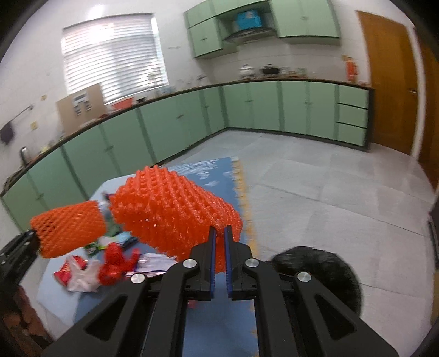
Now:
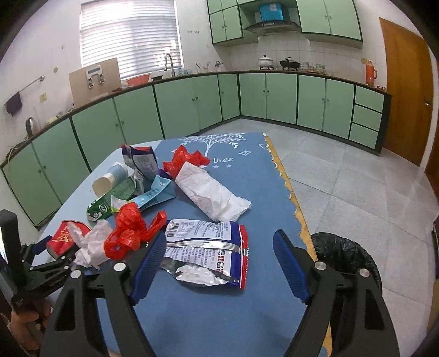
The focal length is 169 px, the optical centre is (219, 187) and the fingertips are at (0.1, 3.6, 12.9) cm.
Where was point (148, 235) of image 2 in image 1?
[127, 267]
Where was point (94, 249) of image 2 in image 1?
[90, 278]
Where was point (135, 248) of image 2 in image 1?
[119, 278]
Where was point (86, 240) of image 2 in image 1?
[84, 272]
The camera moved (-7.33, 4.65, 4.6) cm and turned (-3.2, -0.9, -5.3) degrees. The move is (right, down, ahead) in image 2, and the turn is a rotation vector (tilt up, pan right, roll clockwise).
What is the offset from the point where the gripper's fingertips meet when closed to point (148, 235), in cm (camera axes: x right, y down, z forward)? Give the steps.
Match in image 1: (127, 267)
Lens distortion: too large to triangulate
Estimated depth: about 19.1 cm
Right of the camera: about -9.0 cm
Down from the camera: about 6.1 cm
From the fingertips = (right, down, depth) - fingertips = (-9.0, 6.1, 19.1) - (0.1, 3.6, 12.9) = (-9.1, 2.5, 6.2) cm
Between the fingers? no
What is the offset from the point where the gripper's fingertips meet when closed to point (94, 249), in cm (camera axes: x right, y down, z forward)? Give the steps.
Match in image 1: (90, 278)
Lens distortion: too large to triangulate
Estimated depth: about 16.7 cm
Right of the camera: about -16.7 cm
Down from the camera: about 8.3 cm
From the fingertips = (right, down, depth) - fingertips = (-16.7, 8.3, 16.7) - (0.1, 3.6, 12.9) = (-16.8, 4.7, 3.8) cm
Between the fingers? no
